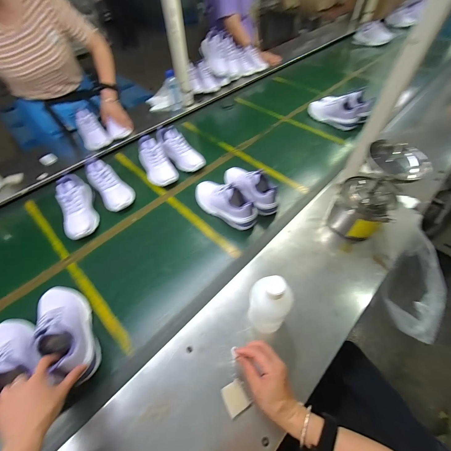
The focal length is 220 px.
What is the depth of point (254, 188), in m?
0.671
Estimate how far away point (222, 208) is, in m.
0.651
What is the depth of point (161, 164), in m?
0.773
